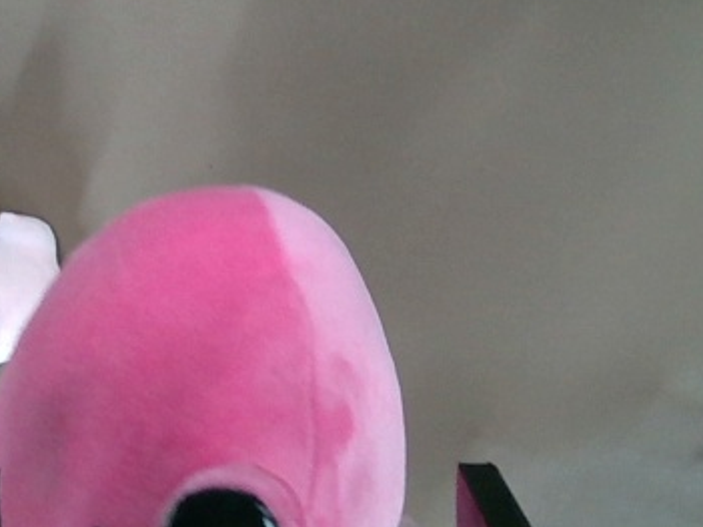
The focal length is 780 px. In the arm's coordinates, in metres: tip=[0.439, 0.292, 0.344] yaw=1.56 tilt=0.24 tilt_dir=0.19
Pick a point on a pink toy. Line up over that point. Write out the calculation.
Pink toy: pixel (191, 433)
Spot straight below the gripper: (228, 384)
Gap right in the image ≈ -0.009 m
Gap up in the image ≈ -0.007 m
Image right, in the arm's axes = (cos(yaw), sin(yaw)) = (cos(1.56), sin(1.56)) = (0.011, 1.000)
Image up, in the arm's axes = (-sin(yaw), cos(yaw)) = (-1.000, 0.011)
Move = gap right × image right + gap up × image up = -0.009 × (0.011, 1.000) + (-0.007) × (-1.000, 0.011) = (0.007, -0.009) m
Target = tip + move = (0.439, 0.292) + (0.007, -0.009) = (0.446, 0.283) m
Length of the move = √(0.007² + (-0.009)²) = 0.011 m
Lined up already (within 0.02 m)? 0.011 < 0.02, so yes
